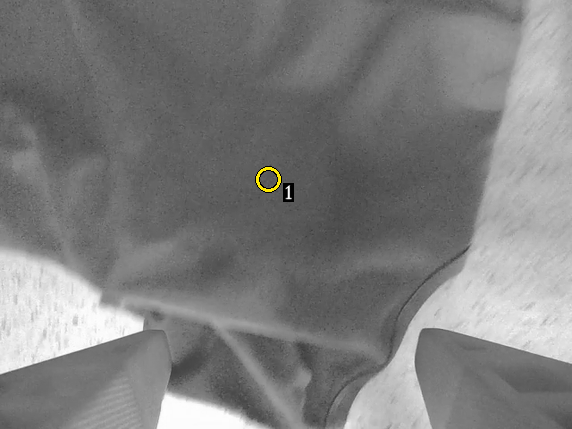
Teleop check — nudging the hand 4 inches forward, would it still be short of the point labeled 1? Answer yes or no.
Yes.
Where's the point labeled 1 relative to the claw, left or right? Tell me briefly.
Aligning the TCP with the point labeled 1 requires a shift to the left.
